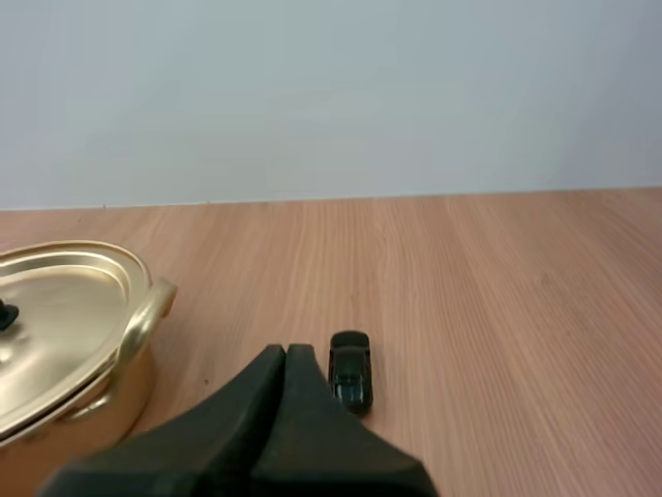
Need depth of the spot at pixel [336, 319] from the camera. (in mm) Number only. 319
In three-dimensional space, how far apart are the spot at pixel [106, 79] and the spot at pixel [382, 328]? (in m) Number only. 0.379
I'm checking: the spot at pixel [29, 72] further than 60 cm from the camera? nope
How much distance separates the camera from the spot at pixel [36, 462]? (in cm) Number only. 19.0
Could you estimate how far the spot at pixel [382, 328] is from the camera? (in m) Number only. 0.307
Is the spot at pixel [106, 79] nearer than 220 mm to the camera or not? nope
